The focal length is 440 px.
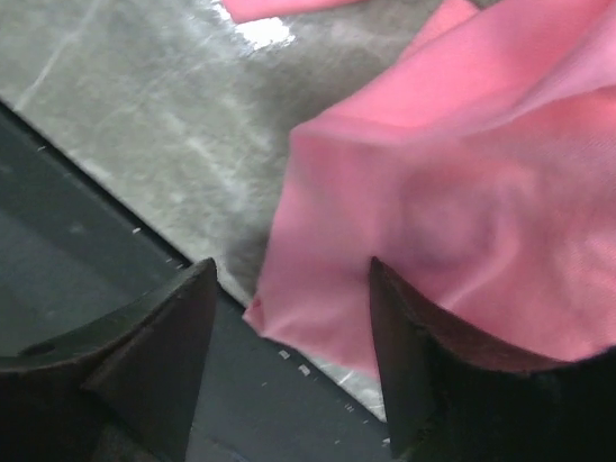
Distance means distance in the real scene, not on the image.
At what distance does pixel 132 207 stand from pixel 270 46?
0.075m

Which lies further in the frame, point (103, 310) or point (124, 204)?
point (103, 310)

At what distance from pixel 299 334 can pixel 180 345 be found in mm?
59

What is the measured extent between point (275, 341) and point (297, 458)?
0.070 m

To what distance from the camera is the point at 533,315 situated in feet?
0.367

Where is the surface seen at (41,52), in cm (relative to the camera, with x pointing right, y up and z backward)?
(-8.2, 5.5, -13.2)

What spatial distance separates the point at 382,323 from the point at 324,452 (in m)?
0.109

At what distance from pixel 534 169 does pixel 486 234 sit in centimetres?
2.1

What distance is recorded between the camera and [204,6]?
0.119 m

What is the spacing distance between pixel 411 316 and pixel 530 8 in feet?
0.208

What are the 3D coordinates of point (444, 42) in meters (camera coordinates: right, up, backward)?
(0.027, 0.038, -0.087)

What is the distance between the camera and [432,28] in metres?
0.111

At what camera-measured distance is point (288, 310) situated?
15.3cm

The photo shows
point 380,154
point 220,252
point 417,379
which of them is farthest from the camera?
point 220,252

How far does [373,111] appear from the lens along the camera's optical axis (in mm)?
100

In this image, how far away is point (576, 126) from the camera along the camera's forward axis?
0.088 metres

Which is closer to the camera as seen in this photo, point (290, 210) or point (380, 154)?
point (380, 154)

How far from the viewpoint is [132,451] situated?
81 millimetres

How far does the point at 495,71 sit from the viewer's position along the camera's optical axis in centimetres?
8.5

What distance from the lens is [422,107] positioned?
3.71 inches

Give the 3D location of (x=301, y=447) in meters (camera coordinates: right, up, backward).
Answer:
(-0.003, -0.098, -0.201)

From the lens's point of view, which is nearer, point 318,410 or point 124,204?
point 124,204

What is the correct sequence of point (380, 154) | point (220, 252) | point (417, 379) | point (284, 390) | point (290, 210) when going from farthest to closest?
point (284, 390), point (220, 252), point (290, 210), point (380, 154), point (417, 379)
